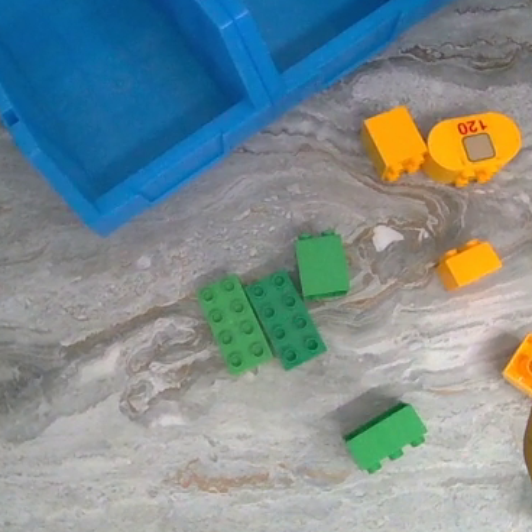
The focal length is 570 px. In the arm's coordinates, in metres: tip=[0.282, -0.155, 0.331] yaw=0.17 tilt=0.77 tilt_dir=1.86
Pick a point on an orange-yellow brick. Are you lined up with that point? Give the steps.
Orange-yellow brick: pixel (395, 146)
Spot straight below the gripper: (292, 408)
Gap right in the picture ≈ 0.080 m
Gap up in the picture ≈ 0.174 m
Picture right, in the arm's axes = (cos(yaw), sin(yaw)) = (cos(0.17), sin(0.17)) = (0.986, 0.169)
Picture up, in the arm's axes = (-sin(yaw), cos(yaw)) = (-0.169, 0.986)
Move = gap right × picture right + gap up × picture up = 0.080 × (0.986, 0.169) + 0.174 × (-0.169, 0.986) = (0.049, 0.185) m
Target = tip + move = (0.282, -0.155) + (0.049, 0.185) = (0.331, 0.030) m
Length of the move = √(0.049² + 0.185²) = 0.191 m
Lined up (within 0.02 m)? 0.191 ≥ 0.02, so no
